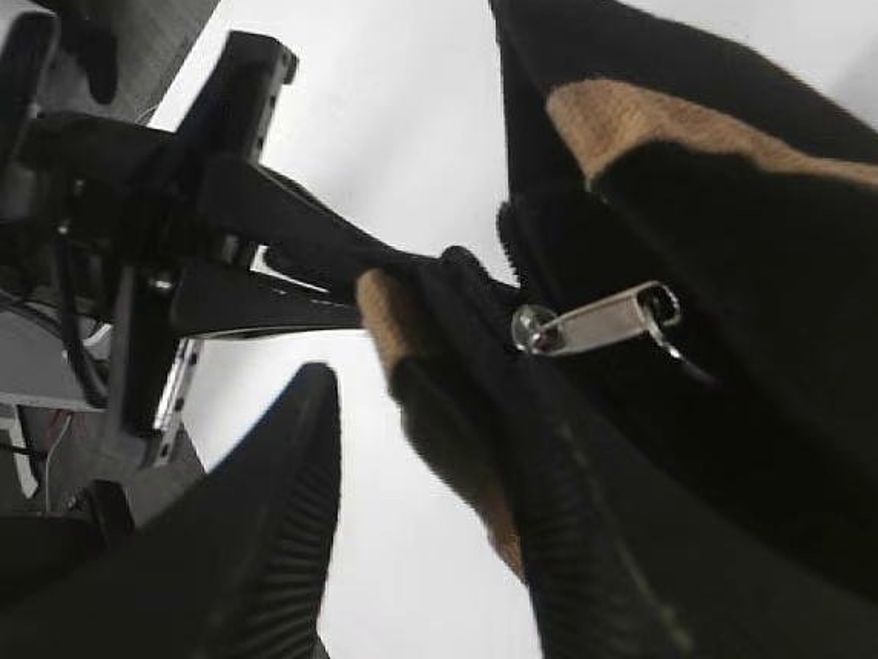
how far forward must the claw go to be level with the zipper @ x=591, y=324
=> 13 mm
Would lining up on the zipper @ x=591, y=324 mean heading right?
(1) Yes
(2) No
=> 1
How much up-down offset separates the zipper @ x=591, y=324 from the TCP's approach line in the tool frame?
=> 10 mm up
